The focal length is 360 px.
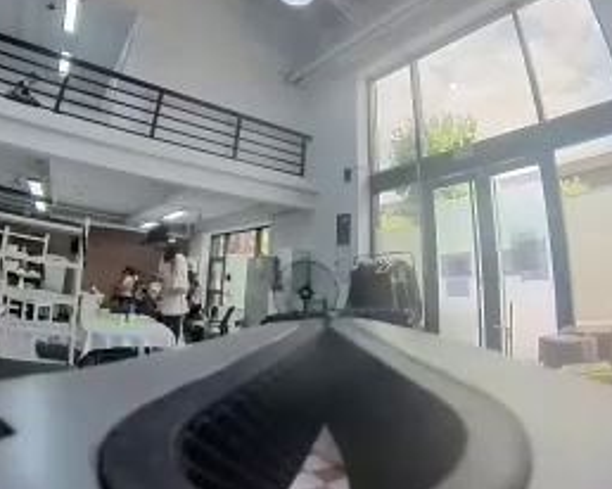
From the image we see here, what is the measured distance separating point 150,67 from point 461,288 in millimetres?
5166

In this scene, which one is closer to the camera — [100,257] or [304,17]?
[304,17]

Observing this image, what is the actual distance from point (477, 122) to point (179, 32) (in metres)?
4.617

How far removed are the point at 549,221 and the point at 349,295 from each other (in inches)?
99.55

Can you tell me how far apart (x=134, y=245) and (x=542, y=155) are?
8.580 m

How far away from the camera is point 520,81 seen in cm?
336.9

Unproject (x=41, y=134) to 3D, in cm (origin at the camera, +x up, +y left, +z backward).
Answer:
(109.0, 305.4, -347.2)

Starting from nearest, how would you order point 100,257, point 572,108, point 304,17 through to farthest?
1. point 572,108
2. point 304,17
3. point 100,257

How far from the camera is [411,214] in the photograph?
4.614 meters

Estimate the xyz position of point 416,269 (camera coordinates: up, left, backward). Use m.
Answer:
(-0.347, -1.391, -4.508)

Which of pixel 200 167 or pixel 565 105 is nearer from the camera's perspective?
pixel 565 105

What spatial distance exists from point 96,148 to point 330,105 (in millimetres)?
3679

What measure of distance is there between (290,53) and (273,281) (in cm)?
406.0

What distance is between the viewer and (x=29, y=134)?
11.144 feet

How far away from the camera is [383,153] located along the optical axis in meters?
5.120

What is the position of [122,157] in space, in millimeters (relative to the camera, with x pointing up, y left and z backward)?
(972, 2277, -4071)

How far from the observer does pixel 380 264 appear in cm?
440.5

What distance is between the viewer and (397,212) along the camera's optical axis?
4.823 meters

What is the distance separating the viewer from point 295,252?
5.811 metres

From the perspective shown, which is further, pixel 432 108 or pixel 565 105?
pixel 432 108

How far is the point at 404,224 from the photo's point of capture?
471.6cm

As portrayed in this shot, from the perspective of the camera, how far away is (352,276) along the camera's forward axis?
15.382 ft

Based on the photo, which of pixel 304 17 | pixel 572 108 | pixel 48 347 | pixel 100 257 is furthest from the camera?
pixel 100 257
